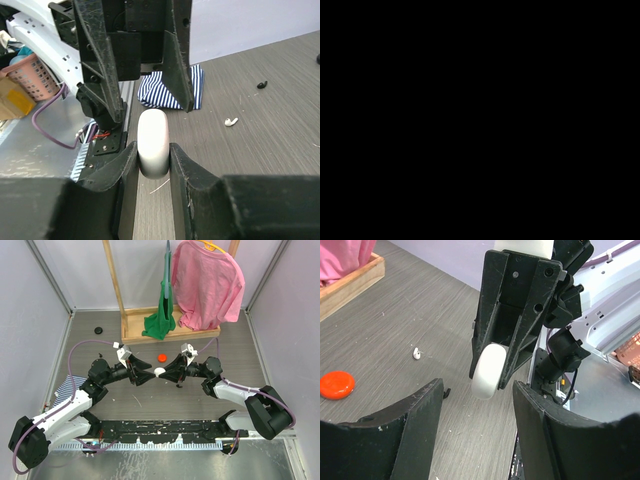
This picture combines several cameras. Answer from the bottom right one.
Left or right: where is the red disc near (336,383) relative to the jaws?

left

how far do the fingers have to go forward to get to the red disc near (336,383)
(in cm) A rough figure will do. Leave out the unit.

9

